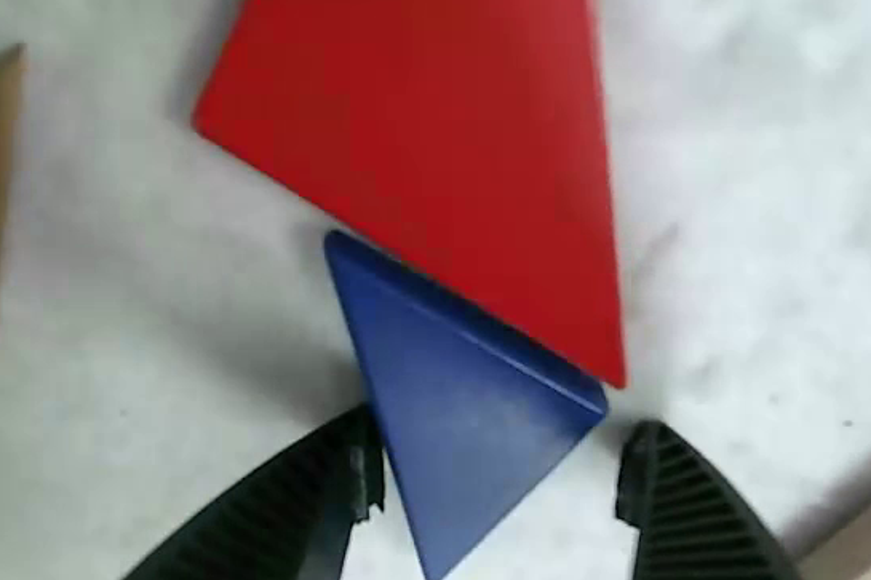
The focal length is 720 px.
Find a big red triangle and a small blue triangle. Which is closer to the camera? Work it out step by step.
Big red triangle: at (435, 119), depth ~ 10.2 cm
Small blue triangle: at (467, 405), depth ~ 12.3 cm
Compare the depths: 10.2 < 12.3
Answer: big red triangle
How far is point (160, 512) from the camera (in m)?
0.14
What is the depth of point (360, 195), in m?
0.11
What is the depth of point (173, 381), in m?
0.13
